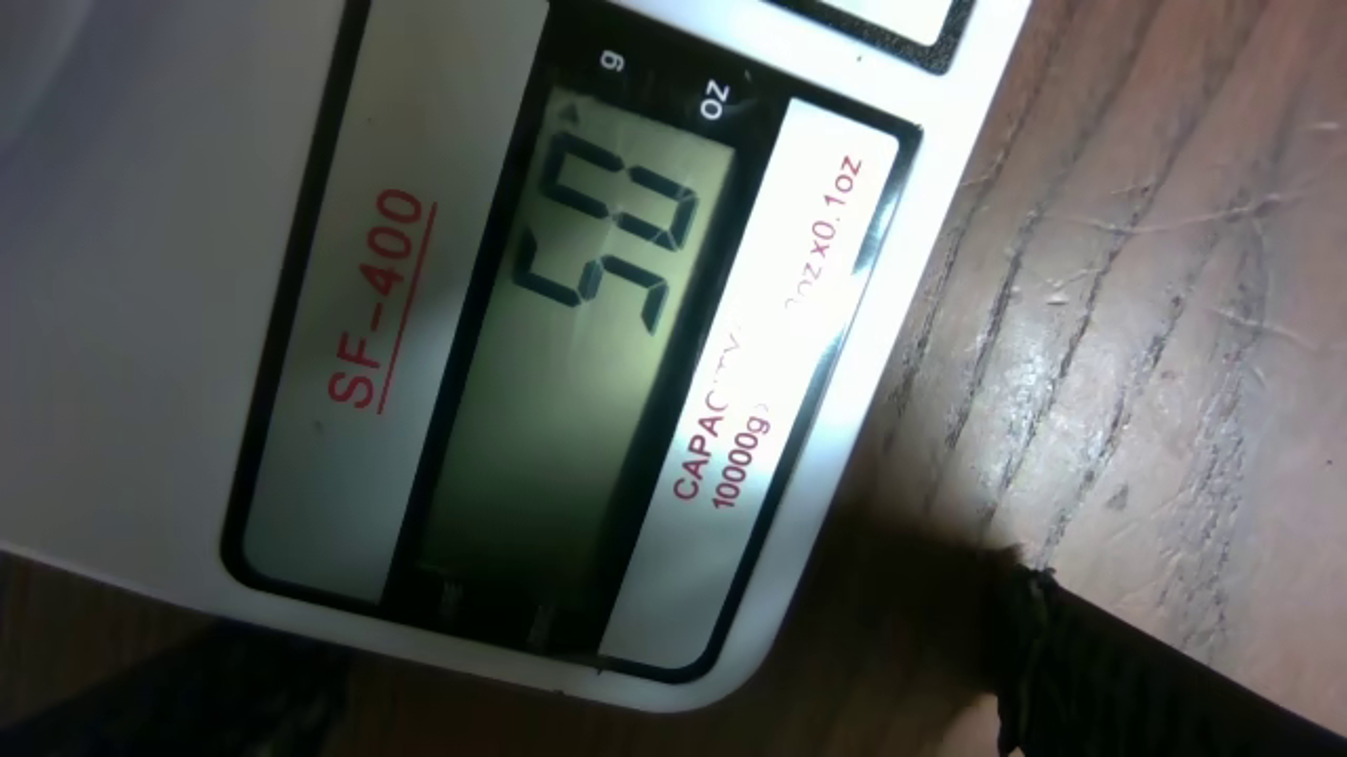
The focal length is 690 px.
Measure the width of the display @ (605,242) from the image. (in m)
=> It's about 0.019 meters across.
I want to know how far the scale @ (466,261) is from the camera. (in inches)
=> I'd estimate 2.8 inches.
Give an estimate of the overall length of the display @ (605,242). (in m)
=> It's 0.053 meters long.
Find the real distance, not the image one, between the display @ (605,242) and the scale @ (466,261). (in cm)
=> I'd say 1.4 centimeters.
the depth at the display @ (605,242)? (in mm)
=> The depth is 71 millimeters.
